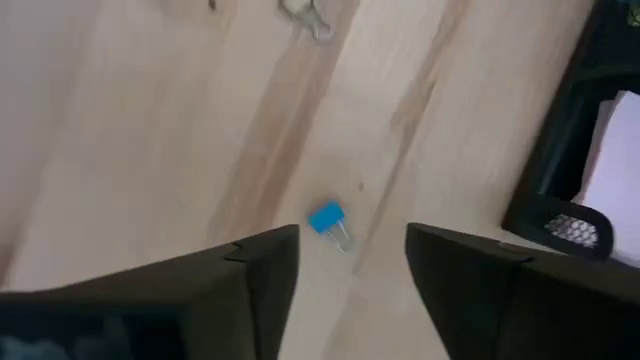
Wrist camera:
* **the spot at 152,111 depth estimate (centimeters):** 13
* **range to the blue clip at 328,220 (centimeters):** 15
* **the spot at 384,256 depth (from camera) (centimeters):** 16
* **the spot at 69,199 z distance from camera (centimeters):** 13
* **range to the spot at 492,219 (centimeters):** 17
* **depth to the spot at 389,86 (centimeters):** 15
